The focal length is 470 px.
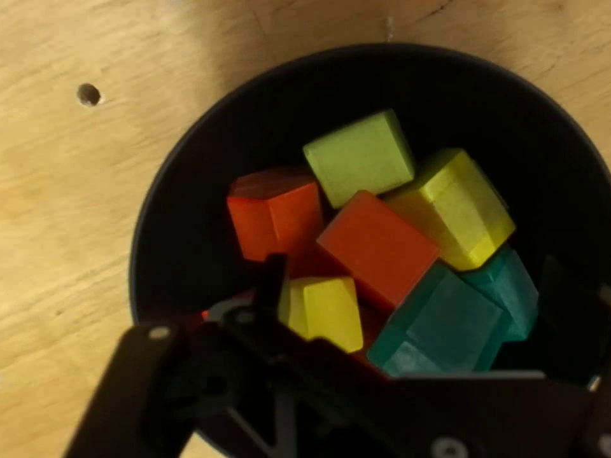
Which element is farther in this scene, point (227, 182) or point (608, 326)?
point (227, 182)

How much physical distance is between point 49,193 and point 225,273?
0.09 meters

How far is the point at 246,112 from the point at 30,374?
0.19 metres

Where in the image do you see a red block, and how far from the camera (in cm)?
(379, 247), 16.6 cm

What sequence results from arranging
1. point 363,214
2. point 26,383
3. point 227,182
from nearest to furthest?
1. point 363,214
2. point 227,182
3. point 26,383

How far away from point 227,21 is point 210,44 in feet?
0.04

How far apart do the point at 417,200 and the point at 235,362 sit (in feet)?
0.30

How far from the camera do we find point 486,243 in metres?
0.17

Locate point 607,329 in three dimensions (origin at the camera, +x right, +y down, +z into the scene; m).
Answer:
(0.081, 0.027, 0.120)

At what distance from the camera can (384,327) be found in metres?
0.17

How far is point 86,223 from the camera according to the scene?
225 mm

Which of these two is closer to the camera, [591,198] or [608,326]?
[608,326]

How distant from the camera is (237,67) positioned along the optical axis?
0.656 feet

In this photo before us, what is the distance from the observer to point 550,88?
0.20 metres

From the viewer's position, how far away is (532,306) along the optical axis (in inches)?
7.24

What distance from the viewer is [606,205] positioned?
0.15 m

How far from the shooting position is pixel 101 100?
20.8 centimetres

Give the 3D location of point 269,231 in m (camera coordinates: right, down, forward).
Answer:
(-0.013, 0.001, 0.173)
